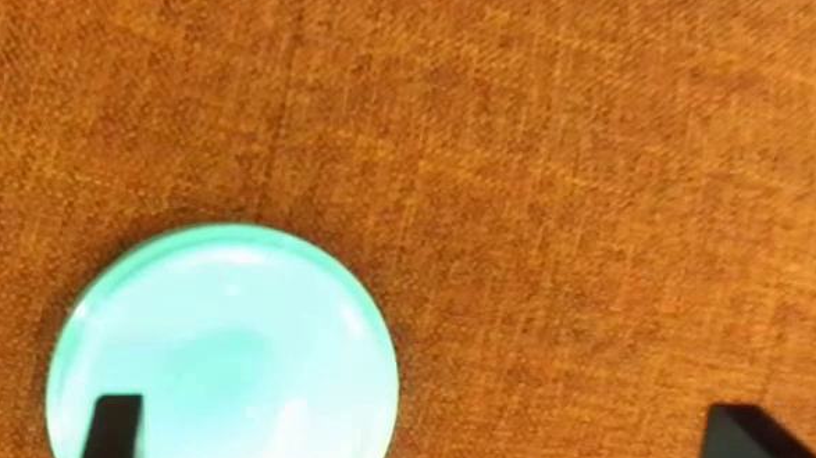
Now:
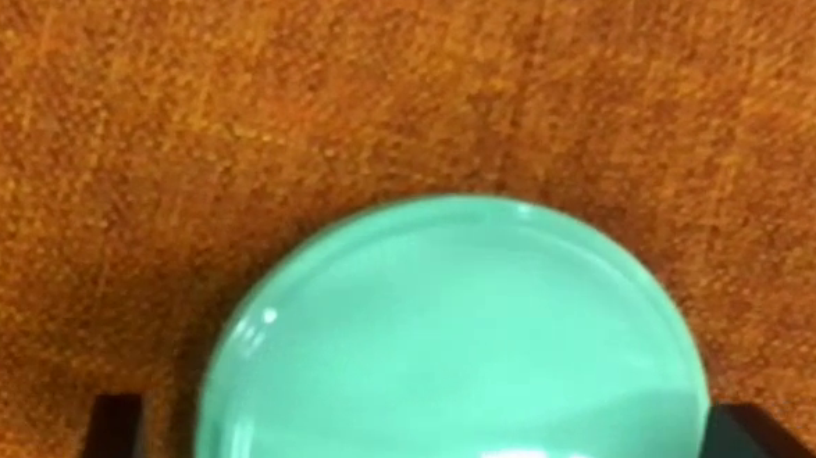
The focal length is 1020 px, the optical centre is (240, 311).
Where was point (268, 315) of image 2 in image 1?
[101, 305]
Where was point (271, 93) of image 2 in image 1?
[100, 152]
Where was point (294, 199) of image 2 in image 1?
[116, 224]
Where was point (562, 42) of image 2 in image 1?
[299, 121]
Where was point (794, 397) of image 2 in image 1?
[458, 361]
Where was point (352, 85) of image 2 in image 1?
[157, 147]
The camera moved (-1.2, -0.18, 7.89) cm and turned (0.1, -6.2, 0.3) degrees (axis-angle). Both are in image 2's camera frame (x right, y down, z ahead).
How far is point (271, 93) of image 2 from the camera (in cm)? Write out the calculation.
Match in image 1: (100, 152)
Lens distortion: small
With the camera's turn undone = (100, 152) rotated by (-0.1, 6.2, -0.3) degrees = (210, 156)
Parallax in y = 156 − 93 = 63 px
Pixels from centre = 156 − 311 = -155 px
Depth = (focal length × move down − pixels from centre × move ahead) ÷ parallax = (1020 × (-0.18) − (-155) × 7.89) ÷ 63 = (-183.6 − (-1222.95)) ÷ 63 = 1039.35 ÷ 63 = 16.5 cm
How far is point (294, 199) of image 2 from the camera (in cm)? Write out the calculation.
Match in image 1: (116, 224)
Lens distortion: small
With the camera's turn undone = (116, 224) rotated by (-0.1, 6.2, -0.3) degrees = (227, 227)
Parallax in x = 227 − 294 = -67 px
Pixels from centre = 227 − 240 = -13 px
Depth = (focal length × move right − pixels from centre × move ahead) ÷ parallax = (1020 × (-1.2) − (-13) × 7.89) ÷ (-67) = (-1224 − (-102.57)) ÷ (-67) = -1121.43 ÷ (-67) = 16.7 cm
